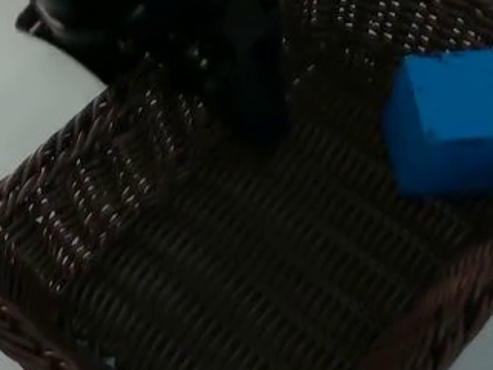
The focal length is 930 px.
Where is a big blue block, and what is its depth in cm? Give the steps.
Pixel: (455, 118)
Endpoints: (452, 54), (463, 194)
Size in the image = √((463 − 452)² + (194 − 54)²) = 140 px
Physical size ≈ 6.9 cm
Distance = focal length × physical size ÷ size in the image = 930 × 6.9 ÷ 140 = 45.8 cm
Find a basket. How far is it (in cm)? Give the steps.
Pixel: (268, 310)
Endpoints: (151, 71), (464, 345)
Size in the image = √((464 − 151)² + (345 − 71)²) = 416 px
Physical size ≈ 18.3 cm
Distance = focal length × physical size ÷ size in the image = 930 × 18.3 ÷ 416 = 40.9 cm
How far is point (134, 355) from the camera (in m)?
0.428
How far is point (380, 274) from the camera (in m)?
0.451
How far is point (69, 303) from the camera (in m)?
0.442
